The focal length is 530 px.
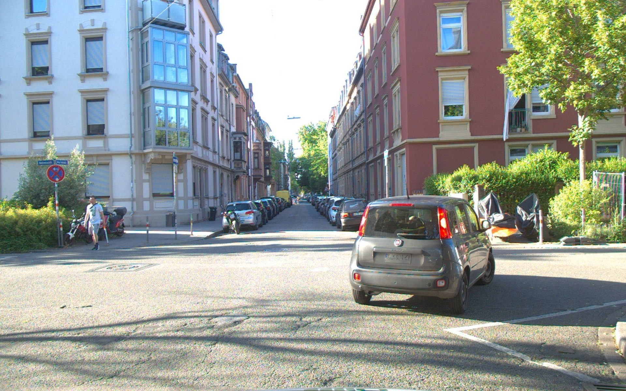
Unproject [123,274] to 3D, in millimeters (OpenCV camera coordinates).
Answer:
(-4025, 1622, 10896)

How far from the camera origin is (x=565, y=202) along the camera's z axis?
54.3 feet

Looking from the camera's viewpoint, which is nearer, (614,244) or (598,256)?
(598,256)

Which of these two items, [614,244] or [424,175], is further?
[424,175]

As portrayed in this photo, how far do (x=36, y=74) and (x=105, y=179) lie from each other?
7085 millimetres

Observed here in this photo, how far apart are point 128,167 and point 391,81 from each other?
15.7 meters

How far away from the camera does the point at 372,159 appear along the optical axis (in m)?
39.8

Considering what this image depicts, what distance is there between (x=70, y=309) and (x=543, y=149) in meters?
21.0

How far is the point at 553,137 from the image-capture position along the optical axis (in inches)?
1007

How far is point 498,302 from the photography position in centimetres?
767

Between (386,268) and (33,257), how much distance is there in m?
12.6

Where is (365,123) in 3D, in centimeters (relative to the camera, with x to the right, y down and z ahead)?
(393, -544, 4360)

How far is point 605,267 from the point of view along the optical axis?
10.5 m

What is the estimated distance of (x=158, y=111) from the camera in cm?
2966

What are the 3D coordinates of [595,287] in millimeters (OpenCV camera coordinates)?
(4572, 1495, 8679)

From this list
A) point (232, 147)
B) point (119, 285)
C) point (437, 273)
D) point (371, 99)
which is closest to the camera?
point (437, 273)

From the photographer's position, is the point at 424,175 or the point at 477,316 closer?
the point at 477,316

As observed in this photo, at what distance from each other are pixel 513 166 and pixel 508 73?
6519 millimetres

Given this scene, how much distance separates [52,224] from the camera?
1877 cm

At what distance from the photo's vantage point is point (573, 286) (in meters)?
8.84

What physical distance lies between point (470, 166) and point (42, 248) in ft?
62.7

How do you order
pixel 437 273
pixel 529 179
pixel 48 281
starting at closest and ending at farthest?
pixel 437 273 → pixel 48 281 → pixel 529 179

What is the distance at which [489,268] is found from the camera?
9.26m
